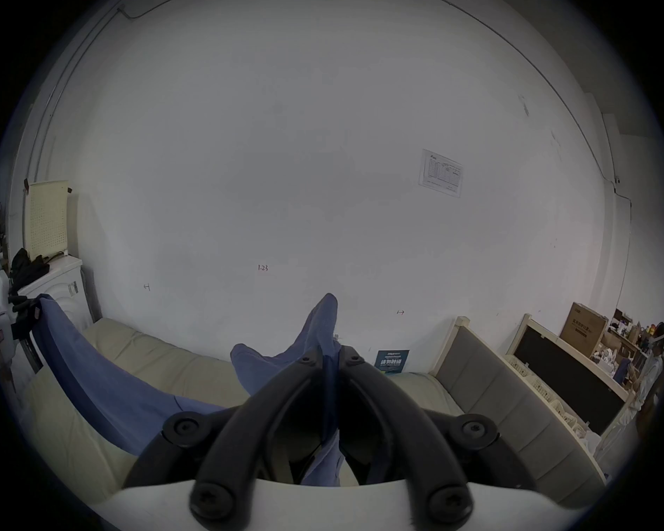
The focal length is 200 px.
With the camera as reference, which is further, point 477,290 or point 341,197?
point 477,290

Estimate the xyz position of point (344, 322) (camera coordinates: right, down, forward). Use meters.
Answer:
(0.053, 0.246, 0.835)

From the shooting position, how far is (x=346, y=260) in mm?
768

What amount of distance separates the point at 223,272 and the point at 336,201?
1.737 feet

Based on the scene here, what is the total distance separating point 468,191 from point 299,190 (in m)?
0.751

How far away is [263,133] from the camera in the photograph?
617 mm

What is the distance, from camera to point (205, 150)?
1.978 feet

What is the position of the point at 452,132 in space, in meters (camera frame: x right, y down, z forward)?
(0.543, -0.602, 0.659)

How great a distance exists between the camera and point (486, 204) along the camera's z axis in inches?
29.93

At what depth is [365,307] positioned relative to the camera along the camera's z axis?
32.55 inches

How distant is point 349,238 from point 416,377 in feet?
2.567

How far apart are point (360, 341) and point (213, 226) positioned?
31.64 inches

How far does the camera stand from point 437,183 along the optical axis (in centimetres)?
71.9

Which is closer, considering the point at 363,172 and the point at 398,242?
the point at 363,172

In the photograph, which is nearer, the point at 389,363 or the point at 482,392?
the point at 482,392

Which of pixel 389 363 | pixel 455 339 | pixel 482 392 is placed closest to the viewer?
pixel 482 392

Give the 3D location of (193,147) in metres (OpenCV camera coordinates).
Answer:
(-0.571, -0.485, 0.591)

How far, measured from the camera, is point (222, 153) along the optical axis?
618mm

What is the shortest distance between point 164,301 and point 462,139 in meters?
1.606

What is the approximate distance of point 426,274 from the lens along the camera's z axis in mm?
816

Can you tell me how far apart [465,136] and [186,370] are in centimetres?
163.8

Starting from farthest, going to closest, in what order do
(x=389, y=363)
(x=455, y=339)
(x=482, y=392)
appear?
(x=389, y=363), (x=455, y=339), (x=482, y=392)

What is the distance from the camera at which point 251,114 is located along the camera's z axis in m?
0.587
